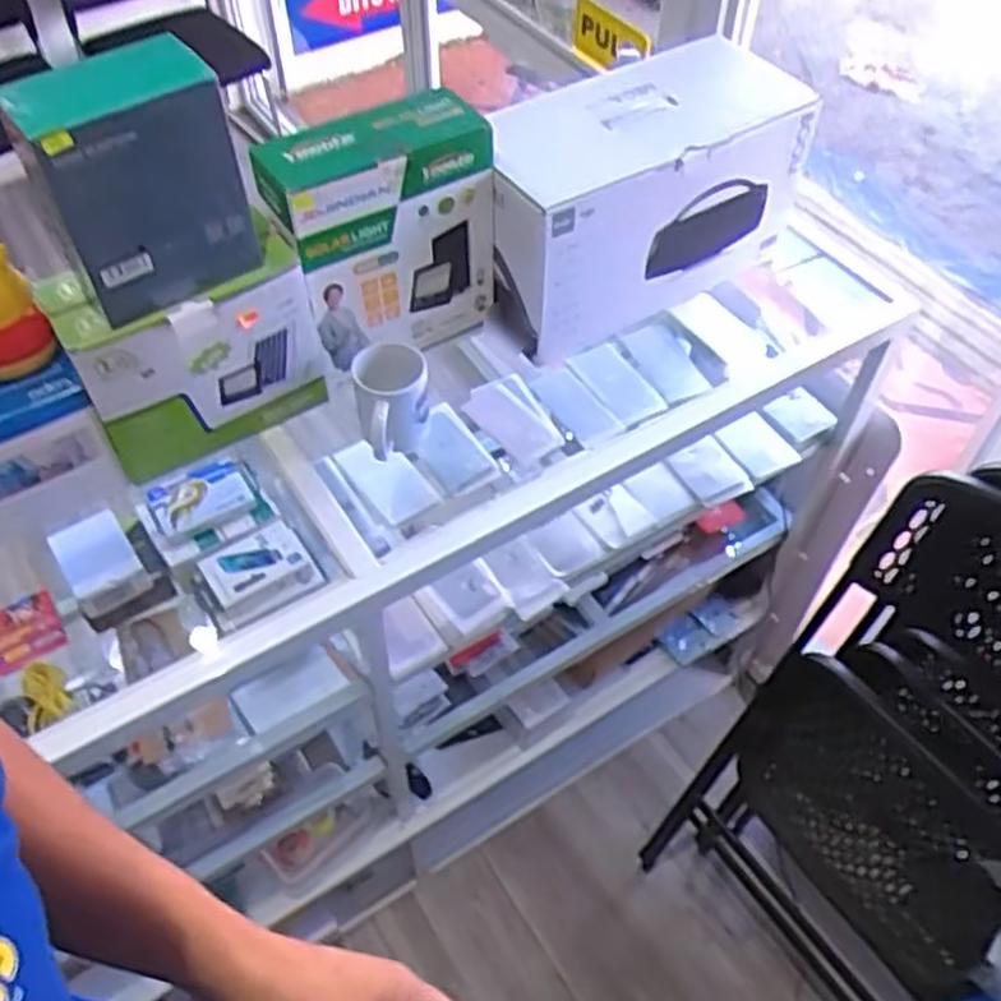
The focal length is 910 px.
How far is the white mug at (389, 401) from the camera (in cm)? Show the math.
Edges: (385, 343), (404, 455)
True span ~ 12.5 cm
Span in pixels = sqrt((404 - 385)**2 + (455 - 343)**2) = 114 px
Distance = focal length * true span / span in pixels = 910 * 12.5 / 114 = 99.8 cm
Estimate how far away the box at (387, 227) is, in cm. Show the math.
Edges: (358, 111), (433, 345)
True span ~ 26.7 cm
Span in pixels = sqrt((433 - 358)**2 + (345 - 111)**2) = 246 px
Distance = focal length * true span / span in pixels = 910 * 26.7 / 246 = 98.8 cm
